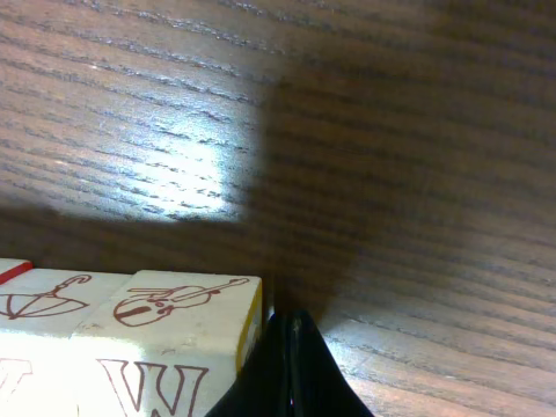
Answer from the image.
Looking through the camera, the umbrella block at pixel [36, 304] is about 8.1 cm away.
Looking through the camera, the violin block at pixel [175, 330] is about 7.1 cm away.
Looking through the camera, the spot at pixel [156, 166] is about 8.4 cm away.
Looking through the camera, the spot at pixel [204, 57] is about 7.4 cm away.
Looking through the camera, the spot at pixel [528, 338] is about 9.0 cm away.
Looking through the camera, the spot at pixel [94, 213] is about 9.0 cm away.
